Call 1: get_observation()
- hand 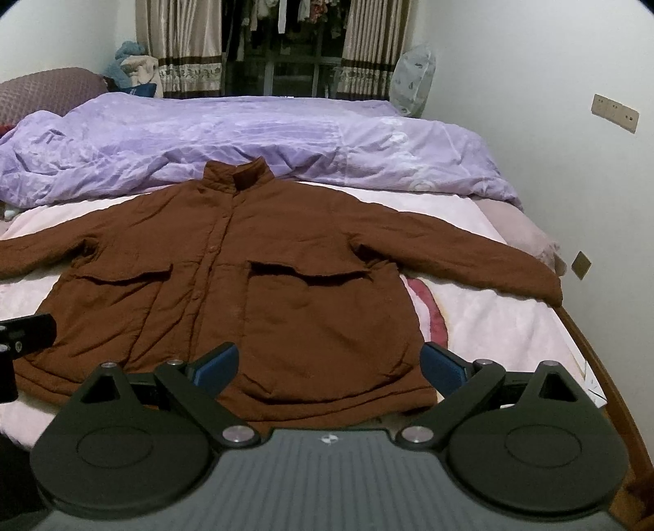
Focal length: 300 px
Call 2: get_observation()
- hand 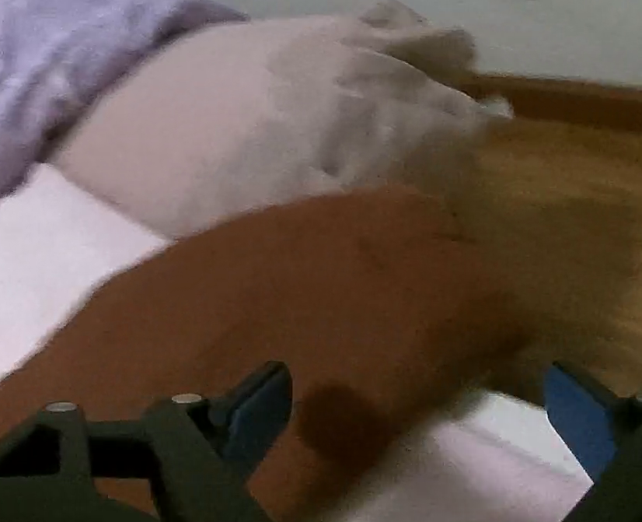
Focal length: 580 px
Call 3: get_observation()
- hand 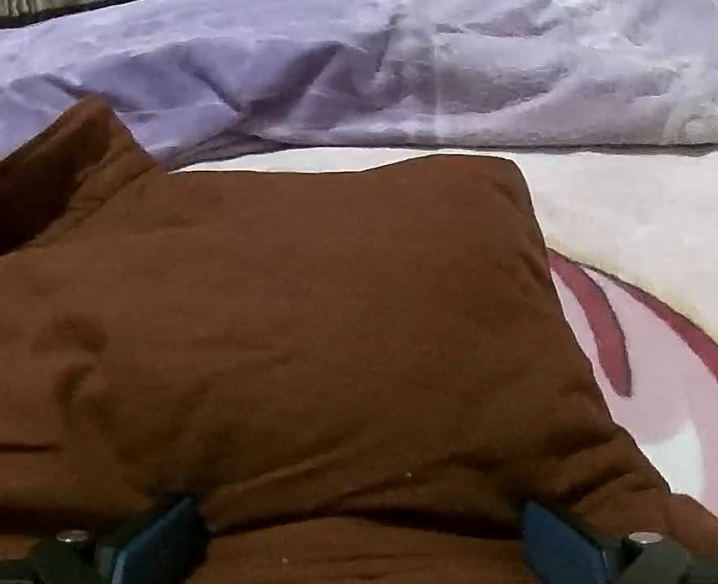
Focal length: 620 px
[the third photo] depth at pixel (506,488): 123 mm
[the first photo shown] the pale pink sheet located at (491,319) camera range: 399 mm
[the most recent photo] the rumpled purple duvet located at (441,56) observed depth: 383 mm
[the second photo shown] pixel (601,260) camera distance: 692 mm
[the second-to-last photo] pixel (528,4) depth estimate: 762 mm
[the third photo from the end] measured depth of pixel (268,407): 262 mm
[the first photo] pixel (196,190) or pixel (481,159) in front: pixel (196,190)
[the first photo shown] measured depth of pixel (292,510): 37 mm
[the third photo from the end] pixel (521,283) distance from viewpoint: 446 mm
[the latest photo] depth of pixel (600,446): 126 mm
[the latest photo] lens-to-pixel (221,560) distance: 116 mm
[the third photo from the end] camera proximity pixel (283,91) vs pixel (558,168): pixel (558,168)
